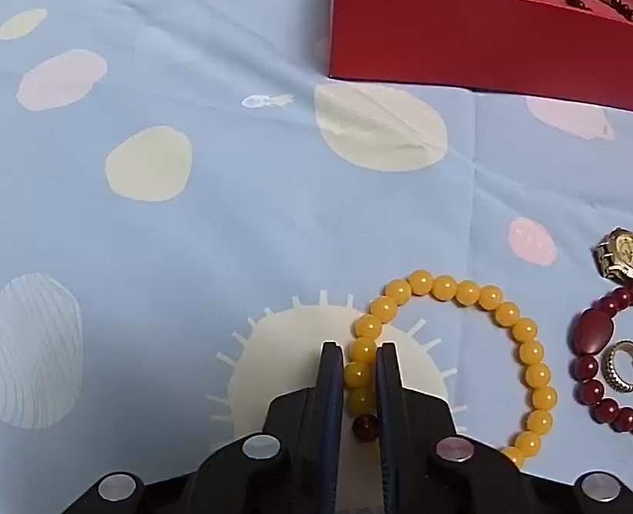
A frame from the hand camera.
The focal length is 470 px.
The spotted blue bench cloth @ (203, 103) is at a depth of 0.177 m.
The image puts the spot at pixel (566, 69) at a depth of 0.172 m.
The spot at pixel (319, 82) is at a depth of 0.184 m.
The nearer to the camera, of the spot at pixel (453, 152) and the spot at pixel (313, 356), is the spot at pixel (313, 356).
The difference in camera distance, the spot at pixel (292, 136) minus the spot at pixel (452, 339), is 0.037 m.
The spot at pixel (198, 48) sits 0.195 m from the camera.
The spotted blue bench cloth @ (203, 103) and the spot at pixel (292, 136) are 0.041 m apart.
